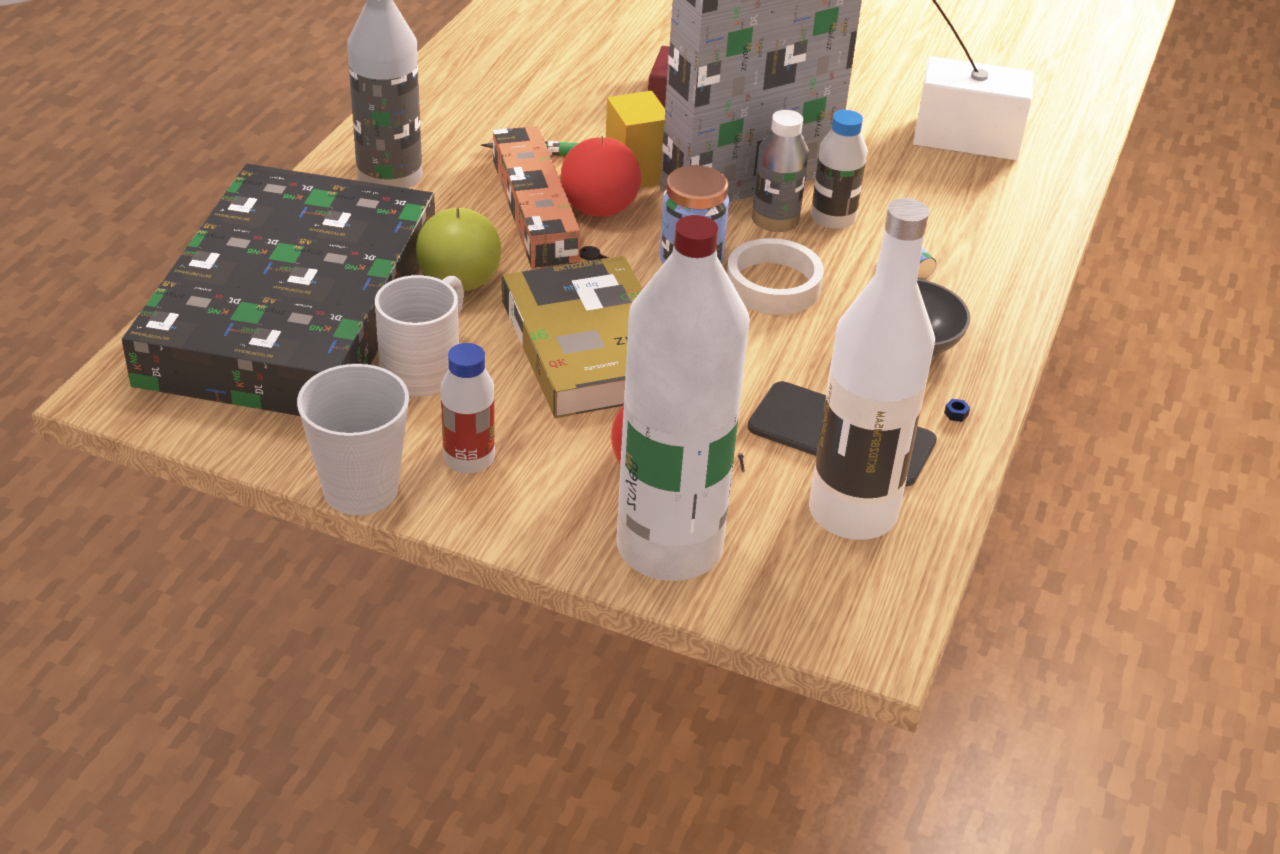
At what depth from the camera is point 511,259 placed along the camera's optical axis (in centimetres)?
166.6

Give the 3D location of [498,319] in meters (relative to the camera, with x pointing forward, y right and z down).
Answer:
(1.592, -0.134, -0.102)

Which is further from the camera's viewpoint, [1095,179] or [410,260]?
[1095,179]

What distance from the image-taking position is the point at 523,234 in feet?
5.486

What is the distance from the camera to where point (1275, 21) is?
375.8cm

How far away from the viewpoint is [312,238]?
1581mm

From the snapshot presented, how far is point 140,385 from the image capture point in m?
1.488

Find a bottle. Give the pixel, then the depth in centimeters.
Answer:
(681,410), 122.9 centimeters

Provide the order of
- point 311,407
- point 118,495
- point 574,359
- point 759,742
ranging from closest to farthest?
1. point 311,407
2. point 574,359
3. point 759,742
4. point 118,495

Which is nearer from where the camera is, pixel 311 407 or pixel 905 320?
pixel 905 320

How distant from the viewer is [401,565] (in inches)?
93.38

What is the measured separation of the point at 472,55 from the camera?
1967 mm

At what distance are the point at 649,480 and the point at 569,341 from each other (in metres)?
0.276

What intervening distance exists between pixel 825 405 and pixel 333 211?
553 mm

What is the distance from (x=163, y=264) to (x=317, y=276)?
1.444 meters

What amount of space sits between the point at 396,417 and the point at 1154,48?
1192 millimetres

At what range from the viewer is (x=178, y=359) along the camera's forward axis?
1458 millimetres

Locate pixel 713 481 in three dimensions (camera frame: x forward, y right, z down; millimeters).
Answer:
(1287, 56, 42)
